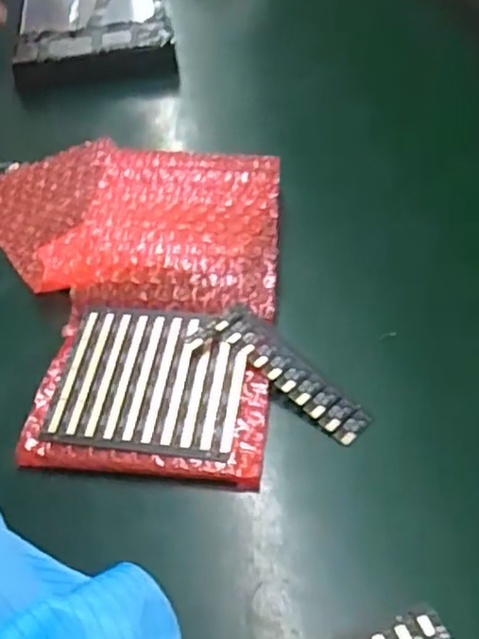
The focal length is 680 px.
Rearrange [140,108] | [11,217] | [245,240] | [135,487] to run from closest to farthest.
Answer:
[135,487] → [245,240] → [11,217] → [140,108]

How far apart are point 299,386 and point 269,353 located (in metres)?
0.024

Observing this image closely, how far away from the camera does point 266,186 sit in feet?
1.492

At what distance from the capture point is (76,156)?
533mm

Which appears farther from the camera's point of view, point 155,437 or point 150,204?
point 150,204

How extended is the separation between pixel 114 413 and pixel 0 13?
1.226 ft

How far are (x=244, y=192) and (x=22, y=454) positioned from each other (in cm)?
21.7

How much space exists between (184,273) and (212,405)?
94mm

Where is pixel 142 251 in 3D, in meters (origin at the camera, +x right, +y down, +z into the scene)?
(-0.060, -0.042, 0.412)

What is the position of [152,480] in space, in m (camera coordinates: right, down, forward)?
(-0.044, 0.079, 0.340)

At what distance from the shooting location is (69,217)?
0.480 metres

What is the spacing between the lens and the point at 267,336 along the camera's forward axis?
37.6 cm

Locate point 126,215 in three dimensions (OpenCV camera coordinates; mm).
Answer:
(-74, -67, 431)

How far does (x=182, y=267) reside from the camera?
408mm

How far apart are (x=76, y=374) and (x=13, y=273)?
119 mm

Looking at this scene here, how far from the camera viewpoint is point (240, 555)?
0.310 metres

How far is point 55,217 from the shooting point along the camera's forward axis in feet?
1.585

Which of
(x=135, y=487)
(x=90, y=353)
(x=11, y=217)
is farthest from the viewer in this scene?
(x=11, y=217)

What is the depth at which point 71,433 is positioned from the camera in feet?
1.135

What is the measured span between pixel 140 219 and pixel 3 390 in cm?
13.4

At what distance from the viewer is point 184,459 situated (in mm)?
336

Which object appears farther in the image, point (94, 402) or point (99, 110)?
point (99, 110)

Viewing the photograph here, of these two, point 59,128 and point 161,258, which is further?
point 59,128
